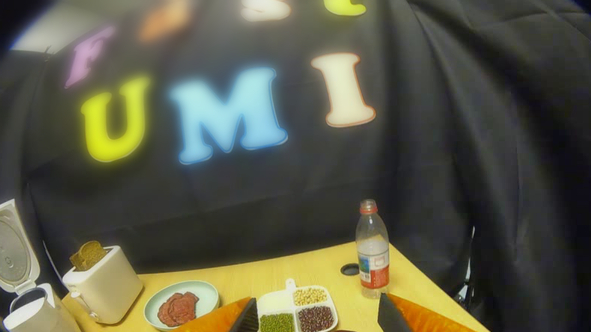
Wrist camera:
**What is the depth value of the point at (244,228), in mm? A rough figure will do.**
roughly 747 mm

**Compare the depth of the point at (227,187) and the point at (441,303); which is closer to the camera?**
the point at (441,303)

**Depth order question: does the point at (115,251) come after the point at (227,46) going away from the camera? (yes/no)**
no

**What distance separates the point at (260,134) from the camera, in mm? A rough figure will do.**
roughly 740 mm

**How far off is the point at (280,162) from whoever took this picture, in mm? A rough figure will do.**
roughly 744 mm

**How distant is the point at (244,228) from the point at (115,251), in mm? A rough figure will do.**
roughly 426 mm

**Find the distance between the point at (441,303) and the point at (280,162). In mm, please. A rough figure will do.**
roughly 610 mm

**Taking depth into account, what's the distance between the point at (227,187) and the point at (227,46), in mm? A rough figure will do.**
roughly 559 mm

